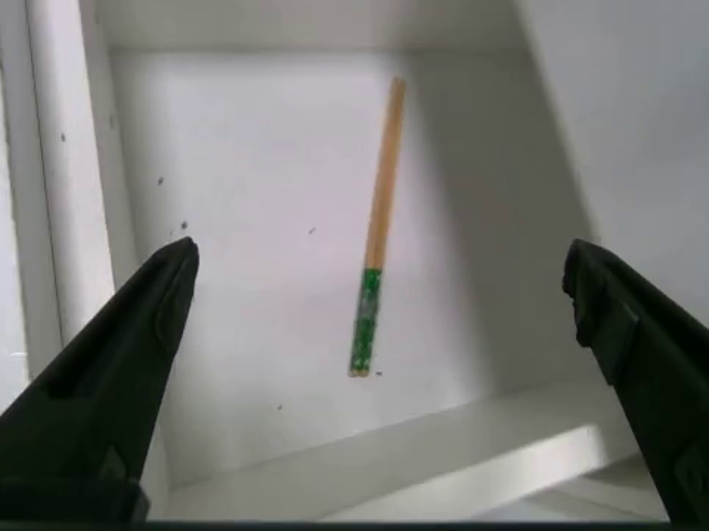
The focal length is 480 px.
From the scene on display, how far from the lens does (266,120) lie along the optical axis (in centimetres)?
34.4

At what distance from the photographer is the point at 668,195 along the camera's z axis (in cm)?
15.6

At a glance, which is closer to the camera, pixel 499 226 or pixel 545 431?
pixel 545 431

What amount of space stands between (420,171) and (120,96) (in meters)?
0.218

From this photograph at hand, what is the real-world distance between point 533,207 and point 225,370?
265 millimetres

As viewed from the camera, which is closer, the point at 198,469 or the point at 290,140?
the point at 198,469

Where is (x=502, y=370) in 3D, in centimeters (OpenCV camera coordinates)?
(10.4, 7.5, 33.9)

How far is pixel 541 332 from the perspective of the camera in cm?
35.6

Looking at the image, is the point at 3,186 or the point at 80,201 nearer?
the point at 3,186

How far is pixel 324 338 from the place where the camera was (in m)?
0.317

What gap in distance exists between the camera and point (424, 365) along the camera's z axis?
1.073 ft

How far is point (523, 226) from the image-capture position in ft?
1.235

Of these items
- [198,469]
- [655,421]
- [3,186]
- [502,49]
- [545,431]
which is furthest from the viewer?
[502,49]

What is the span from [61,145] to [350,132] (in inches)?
8.75

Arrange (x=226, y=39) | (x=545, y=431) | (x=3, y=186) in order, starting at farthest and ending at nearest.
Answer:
(x=226, y=39), (x=545, y=431), (x=3, y=186)

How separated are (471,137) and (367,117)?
0.087 m

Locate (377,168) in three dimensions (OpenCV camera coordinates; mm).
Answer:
(16, -72, 356)

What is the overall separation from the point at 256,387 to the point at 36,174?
18.6 centimetres

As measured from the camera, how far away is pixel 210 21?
0.321 metres

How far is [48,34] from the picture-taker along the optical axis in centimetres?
17.6

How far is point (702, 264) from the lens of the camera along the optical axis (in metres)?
0.149

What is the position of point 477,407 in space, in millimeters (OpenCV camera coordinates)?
(77, 89, 300)

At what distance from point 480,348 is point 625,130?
20.4 cm
